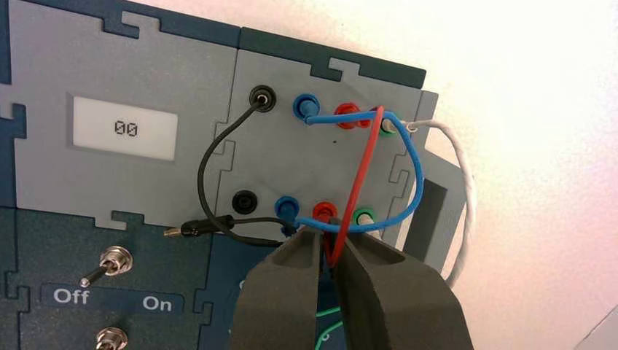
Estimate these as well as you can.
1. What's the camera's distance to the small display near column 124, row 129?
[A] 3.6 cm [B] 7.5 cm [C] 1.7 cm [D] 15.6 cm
D
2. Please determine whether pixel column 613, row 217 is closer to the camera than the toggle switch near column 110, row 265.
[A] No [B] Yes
A
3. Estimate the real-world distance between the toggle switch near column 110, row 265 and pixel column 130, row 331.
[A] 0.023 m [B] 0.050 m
B
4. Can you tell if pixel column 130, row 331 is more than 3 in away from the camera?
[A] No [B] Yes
B
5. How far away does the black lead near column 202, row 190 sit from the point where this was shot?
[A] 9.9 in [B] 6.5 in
B
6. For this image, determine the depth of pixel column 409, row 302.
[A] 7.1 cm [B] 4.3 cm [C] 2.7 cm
A
